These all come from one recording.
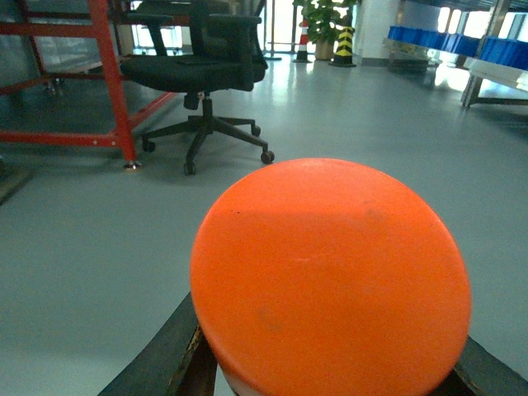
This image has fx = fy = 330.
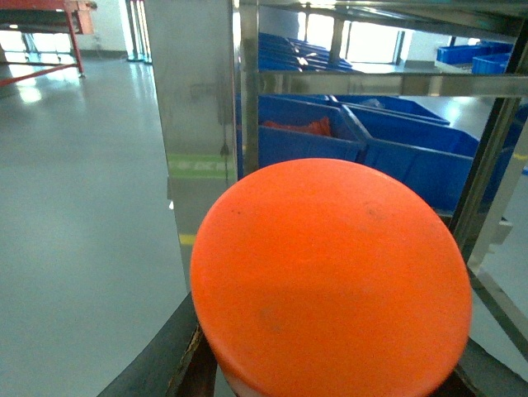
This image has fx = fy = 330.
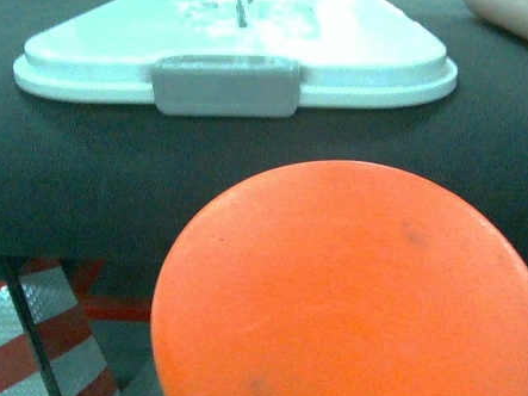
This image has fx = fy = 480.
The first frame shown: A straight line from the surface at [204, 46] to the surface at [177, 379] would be 1.84 m long.
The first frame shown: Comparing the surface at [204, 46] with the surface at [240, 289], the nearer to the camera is the surface at [240, 289].
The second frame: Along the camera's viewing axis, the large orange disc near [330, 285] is 0.06 m out.
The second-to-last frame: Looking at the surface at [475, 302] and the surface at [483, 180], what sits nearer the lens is the surface at [483, 180].
